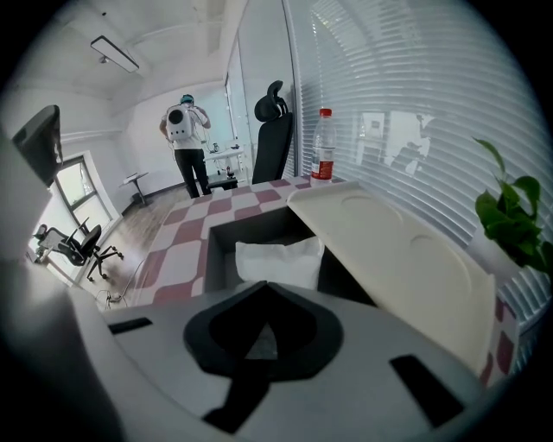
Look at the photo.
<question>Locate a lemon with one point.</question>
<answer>Not in the image.</answer>
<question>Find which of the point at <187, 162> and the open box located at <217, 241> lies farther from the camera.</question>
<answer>point at <187, 162></answer>
